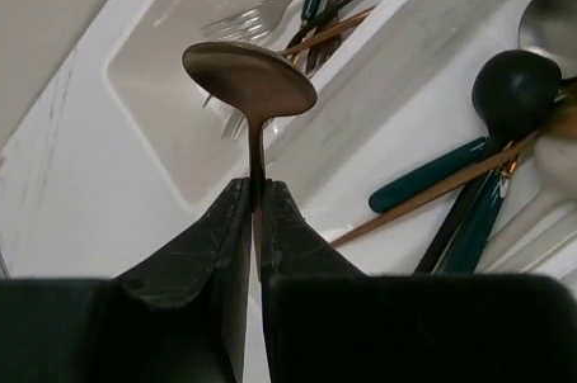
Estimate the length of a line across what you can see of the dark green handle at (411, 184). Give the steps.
Actual size: about 8.2 cm
Edges: (370, 207), (486, 143)
Size in pixels = sqrt((486 - 370)^2 + (207 - 143)^2) = 132 px
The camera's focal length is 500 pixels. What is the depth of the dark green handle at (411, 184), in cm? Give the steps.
Depth = focal length * actual size / size in pixels = 500 * 8.2 / 132 = 31.1 cm
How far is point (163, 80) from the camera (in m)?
0.391
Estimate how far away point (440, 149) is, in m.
0.315
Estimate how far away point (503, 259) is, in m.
0.288
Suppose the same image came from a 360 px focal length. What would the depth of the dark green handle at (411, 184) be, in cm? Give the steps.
Depth = focal length * actual size / size in pixels = 360 * 8.2 / 132 = 22.4 cm
